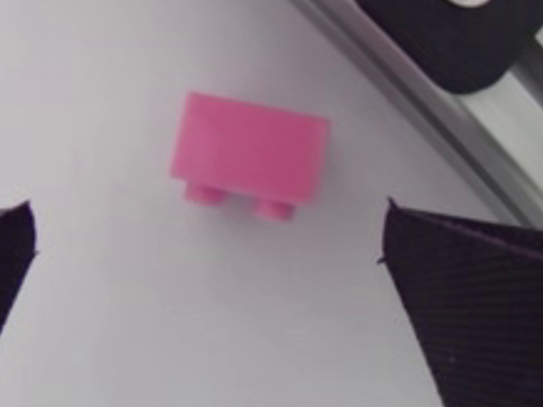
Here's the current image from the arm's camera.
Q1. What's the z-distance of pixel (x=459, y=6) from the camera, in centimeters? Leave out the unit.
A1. 10.2

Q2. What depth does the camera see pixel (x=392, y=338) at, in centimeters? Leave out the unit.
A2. 15.4

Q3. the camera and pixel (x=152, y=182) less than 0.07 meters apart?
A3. no

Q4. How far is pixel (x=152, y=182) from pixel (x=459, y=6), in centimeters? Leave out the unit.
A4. 9.1

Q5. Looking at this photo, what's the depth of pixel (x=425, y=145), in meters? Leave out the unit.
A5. 0.150

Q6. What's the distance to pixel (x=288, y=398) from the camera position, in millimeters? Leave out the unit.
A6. 155

